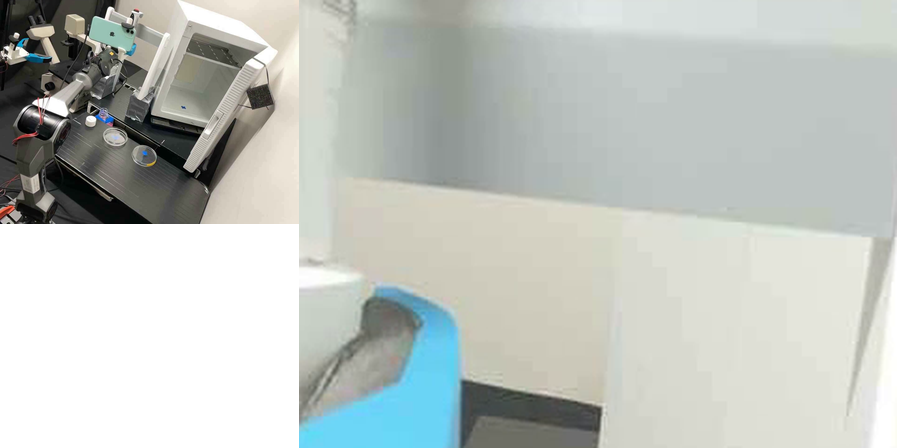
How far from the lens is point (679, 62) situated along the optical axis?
0.18 metres

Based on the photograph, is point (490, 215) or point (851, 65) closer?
point (851, 65)

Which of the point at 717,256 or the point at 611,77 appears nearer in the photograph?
the point at 611,77

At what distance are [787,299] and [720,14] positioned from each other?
15.7 centimetres

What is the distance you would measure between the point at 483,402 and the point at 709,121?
99.6 centimetres

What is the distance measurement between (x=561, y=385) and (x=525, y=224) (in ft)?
0.78

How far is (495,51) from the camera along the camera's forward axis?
183 millimetres

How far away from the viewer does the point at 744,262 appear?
1.114ft

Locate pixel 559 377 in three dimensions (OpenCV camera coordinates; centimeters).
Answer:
(-5.4, 21.7, 113.5)

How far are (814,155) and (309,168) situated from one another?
107 millimetres

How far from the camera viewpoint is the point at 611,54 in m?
0.18

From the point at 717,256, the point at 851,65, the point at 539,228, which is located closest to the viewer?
the point at 851,65

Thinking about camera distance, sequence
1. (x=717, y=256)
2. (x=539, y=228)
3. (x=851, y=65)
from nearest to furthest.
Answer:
(x=851, y=65) < (x=717, y=256) < (x=539, y=228)

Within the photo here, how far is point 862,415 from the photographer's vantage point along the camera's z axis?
0.18 meters

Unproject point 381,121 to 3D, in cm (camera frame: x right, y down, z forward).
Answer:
(-5.1, -2.4, 19.1)

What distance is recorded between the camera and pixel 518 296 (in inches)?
43.93

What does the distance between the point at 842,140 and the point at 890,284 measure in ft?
0.10

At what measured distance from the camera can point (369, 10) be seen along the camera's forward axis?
0.614 ft

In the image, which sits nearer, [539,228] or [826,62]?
[826,62]

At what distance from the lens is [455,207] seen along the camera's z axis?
1.10 metres

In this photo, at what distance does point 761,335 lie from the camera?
325 millimetres

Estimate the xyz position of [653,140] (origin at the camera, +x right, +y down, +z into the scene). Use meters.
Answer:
(0.012, -0.018, 0.180)
